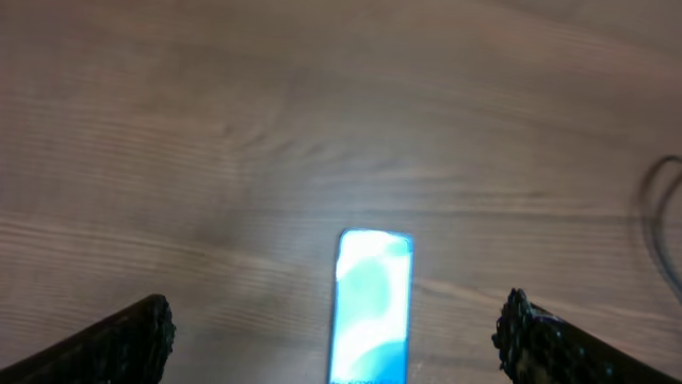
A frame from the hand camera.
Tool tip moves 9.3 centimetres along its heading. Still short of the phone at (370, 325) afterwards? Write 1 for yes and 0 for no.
1
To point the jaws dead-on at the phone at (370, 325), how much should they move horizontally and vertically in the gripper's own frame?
It's 2.8 centimetres right and 19.1 centimetres down in the gripper's frame.
